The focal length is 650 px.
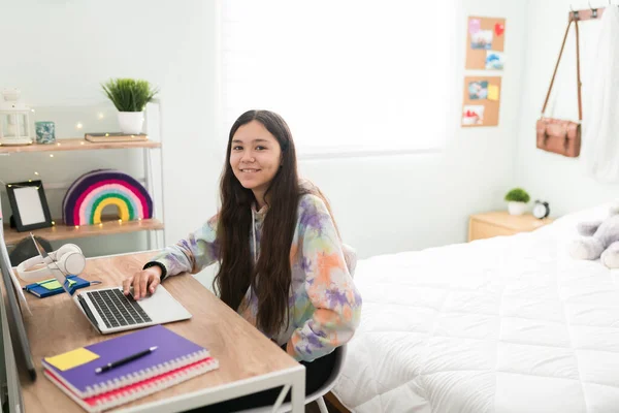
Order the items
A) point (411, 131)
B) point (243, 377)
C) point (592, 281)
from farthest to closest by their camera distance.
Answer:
point (411, 131)
point (592, 281)
point (243, 377)

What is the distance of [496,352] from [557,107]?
7.78 ft

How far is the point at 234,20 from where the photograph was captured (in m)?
3.19

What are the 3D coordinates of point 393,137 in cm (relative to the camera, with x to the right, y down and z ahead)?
(49, -40, 376)

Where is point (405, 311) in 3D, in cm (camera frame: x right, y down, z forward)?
(34, 37, 229)

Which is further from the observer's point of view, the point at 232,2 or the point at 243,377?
the point at 232,2

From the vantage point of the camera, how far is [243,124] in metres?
1.78

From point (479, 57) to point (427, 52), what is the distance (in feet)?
1.21

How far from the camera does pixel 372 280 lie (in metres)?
2.62

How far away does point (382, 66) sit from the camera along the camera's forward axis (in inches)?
143

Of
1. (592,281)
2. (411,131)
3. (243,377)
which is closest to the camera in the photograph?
(243,377)

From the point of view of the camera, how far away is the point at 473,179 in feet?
13.4

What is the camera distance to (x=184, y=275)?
73.4 inches

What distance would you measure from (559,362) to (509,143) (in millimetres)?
2519

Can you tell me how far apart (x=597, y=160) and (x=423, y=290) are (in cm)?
168

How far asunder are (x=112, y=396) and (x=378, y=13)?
290 centimetres

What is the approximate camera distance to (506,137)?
4156 millimetres

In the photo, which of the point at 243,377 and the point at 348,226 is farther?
the point at 348,226

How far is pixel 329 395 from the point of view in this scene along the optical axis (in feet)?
7.83

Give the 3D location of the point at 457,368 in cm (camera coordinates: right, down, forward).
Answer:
(43, 47, 187)

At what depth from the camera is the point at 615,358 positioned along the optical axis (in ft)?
6.23

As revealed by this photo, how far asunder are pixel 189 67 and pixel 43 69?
0.65 m

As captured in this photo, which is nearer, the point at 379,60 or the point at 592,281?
the point at 592,281
